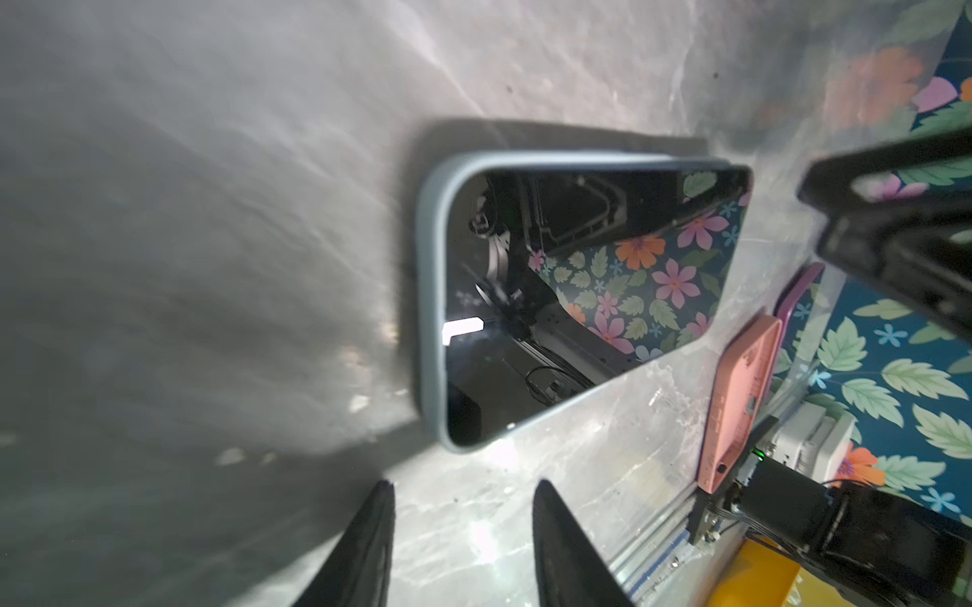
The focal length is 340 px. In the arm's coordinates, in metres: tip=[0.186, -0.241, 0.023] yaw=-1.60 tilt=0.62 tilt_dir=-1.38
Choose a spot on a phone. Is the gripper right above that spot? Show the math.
Phone: at (575, 249)
Spot straight below the gripper: (434, 466)
Error right in the picture ≈ 0.050 m
Error up in the picture ≈ 0.059 m
Picture right, in the arm's axes = (cos(yaw), sin(yaw)) = (cos(-1.60), sin(-1.60)) = (-0.029, -1.000)
Picture up, in the arm's axes = (-sin(yaw), cos(yaw)) = (1.000, -0.029)
Move = error right × picture right + error up × picture up = 0.050 × (-0.029, -1.000) + 0.059 × (1.000, -0.029) = (0.058, -0.052) m
Goal = tip + move = (0.186, -0.241) + (0.058, -0.052) = (0.244, -0.293) m
Length of the move = √(0.058² + (-0.052)²) = 0.078 m
Lined up (within 0.02 m)? 0.078 ≥ 0.02, so no
